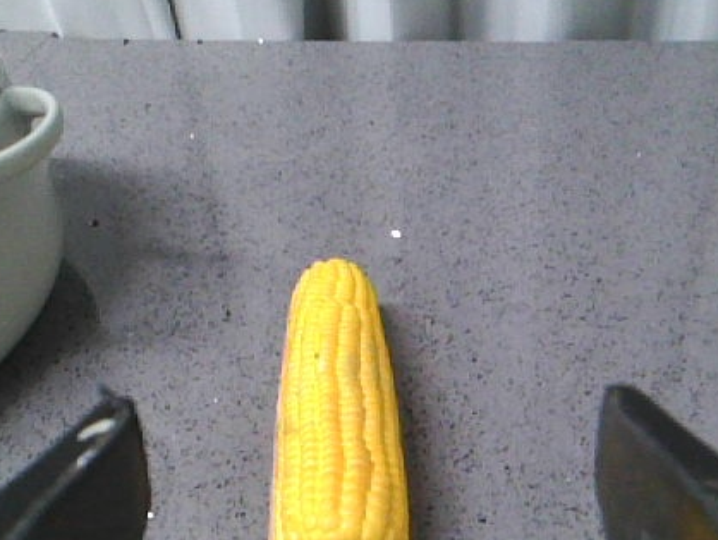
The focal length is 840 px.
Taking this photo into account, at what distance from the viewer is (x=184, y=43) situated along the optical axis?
27.32 inches

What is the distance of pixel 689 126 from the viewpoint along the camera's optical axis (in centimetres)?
54.1

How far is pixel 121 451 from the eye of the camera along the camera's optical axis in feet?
0.347

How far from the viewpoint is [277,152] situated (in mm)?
558

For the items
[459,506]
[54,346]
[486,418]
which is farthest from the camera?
[54,346]

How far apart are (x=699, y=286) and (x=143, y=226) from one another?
313 mm

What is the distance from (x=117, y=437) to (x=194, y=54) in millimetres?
615

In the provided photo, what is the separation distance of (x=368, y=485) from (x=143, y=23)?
1.736ft

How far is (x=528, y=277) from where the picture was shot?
0.442m

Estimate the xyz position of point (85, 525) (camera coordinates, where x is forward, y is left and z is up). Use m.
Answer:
(0.096, 0.030, -0.028)

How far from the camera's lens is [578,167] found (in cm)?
51.7

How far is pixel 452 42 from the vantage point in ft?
2.176

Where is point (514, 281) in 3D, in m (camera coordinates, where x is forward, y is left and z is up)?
(0.440, -0.081, -0.006)

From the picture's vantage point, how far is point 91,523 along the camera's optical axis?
0.097 metres

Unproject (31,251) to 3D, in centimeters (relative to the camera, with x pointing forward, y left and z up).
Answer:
(39.8, 15.4, 0.9)

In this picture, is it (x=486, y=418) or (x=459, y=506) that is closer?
(x=459, y=506)

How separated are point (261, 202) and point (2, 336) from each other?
6.92 inches

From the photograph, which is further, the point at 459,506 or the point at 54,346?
the point at 54,346

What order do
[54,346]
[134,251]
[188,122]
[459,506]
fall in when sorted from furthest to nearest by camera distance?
[188,122] → [134,251] → [54,346] → [459,506]

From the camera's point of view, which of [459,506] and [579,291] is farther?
[579,291]

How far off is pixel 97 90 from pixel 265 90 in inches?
5.19

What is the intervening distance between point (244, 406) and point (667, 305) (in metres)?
0.212

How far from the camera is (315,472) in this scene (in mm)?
299
